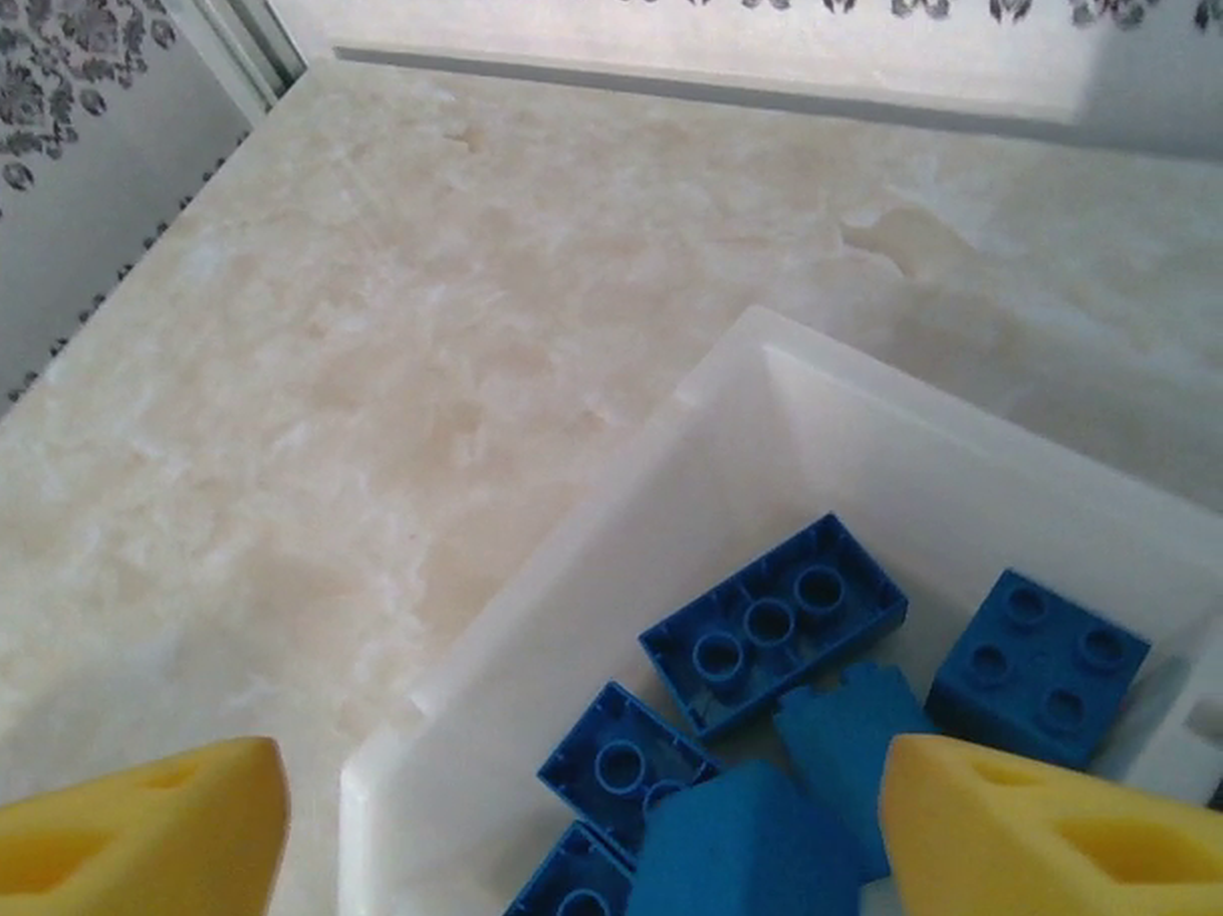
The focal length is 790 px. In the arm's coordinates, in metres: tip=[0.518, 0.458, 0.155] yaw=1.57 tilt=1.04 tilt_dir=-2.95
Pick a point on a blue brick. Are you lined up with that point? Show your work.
Blue brick: pixel (748, 866)
Going straight down, the gripper lands at: (695, 850)
Offset right in the picture ~ 0.010 m
Offset up in the picture ~ -0.004 m
Picture right, in the arm's axes = (cos(yaw), sin(yaw)) = (cos(1.57), sin(1.57)) = (0.001, 1.000)
Picture up, in the arm's axes = (-sin(yaw), cos(yaw)) = (-1.000, 0.001)
Move = offset right * picture right + offset up * picture up = 0.010 * (0.001, 1.000) + (-0.004) * (-1.000, 0.001) = (0.004, 0.010) m
Goal = tip + move = (0.518, 0.458) + (0.004, 0.010) = (0.522, 0.468) m
Length of the move = sqrt(0.004**2 + 0.010**2) = 0.011 m
Lined up (within 0.02 m)? 0.011 < 0.02, so yes
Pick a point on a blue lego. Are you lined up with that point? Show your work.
Blue lego: pixel (814, 599)
Going straight down, the gripper lands at: (695, 850)
Offset right in the picture ~ 0.030 m
Offset up in the picture ~ 0.065 m
Picture right, in the arm's axes = (cos(yaw), sin(yaw)) = (cos(1.57), sin(1.57)) = (0.001, 1.000)
Picture up, in the arm's axes = (-sin(yaw), cos(yaw)) = (-1.000, 0.001)
Move = offset right * picture right + offset up * picture up = 0.030 * (0.001, 1.000) + 0.065 * (-1.000, 0.001) = (-0.065, 0.030) m
Goal = tip + move = (0.518, 0.458) + (-0.065, 0.030) = (0.453, 0.488) m
Length of the move = sqrt((-0.065)**2 + 0.030**2) = 0.072 m
Lined up (within 0.02 m)? 0.072 >= 0.02, so no
